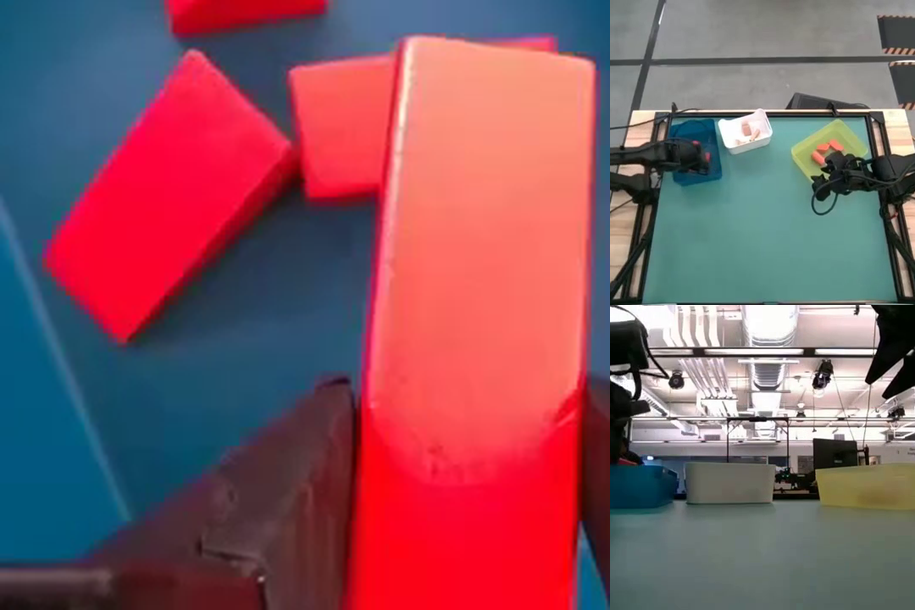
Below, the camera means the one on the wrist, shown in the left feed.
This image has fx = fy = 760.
> How far back from the lens is the surface at 21,94 (m)?
Roughly 0.193 m
> Give the 3D distance separating the surface at 566,385 and the surface at 87,231. (Unit: m)
Roughly 0.124 m
> please estimate depth for the surface at 87,231
(Unit: m)
Roughly 0.182 m
> Which is closer: the surface at 259,540, the surface at 566,385?
The surface at 259,540
> Between the surface at 240,376 and the surface at 447,378, which is further from where the shot was taken?
The surface at 240,376
> The surface at 447,378 is how far from the surface at 224,320 (m)?
Roughly 0.101 m
